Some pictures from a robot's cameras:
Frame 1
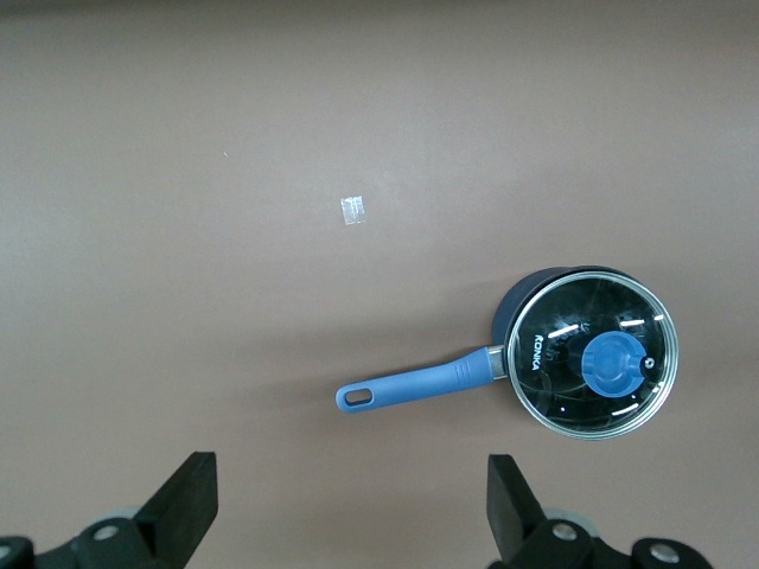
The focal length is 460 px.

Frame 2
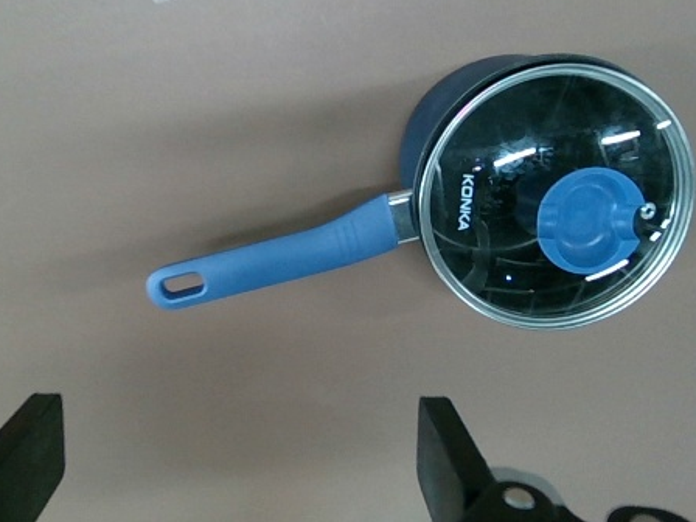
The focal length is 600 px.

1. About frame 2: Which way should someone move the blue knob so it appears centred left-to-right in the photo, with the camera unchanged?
left
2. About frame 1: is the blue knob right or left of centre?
right
